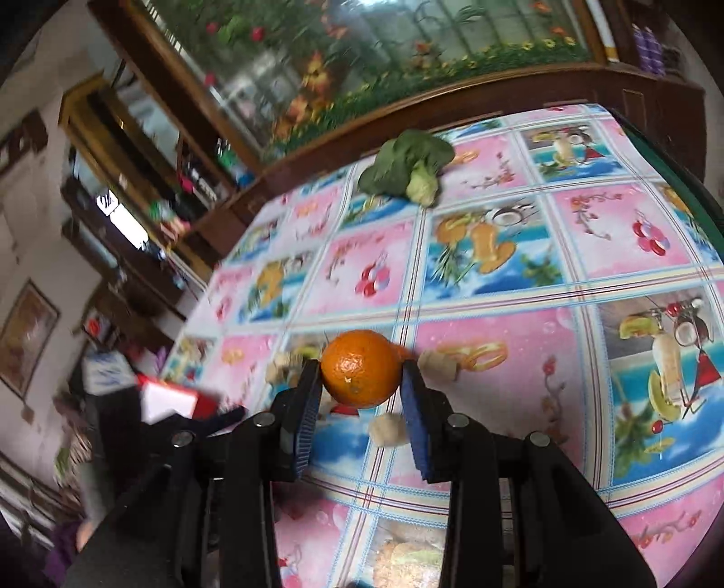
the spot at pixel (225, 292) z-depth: 47.2 cm.
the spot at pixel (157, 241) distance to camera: 177.2 cm.
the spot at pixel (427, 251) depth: 27.4 cm.
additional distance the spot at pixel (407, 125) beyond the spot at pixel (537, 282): 80.0 cm.
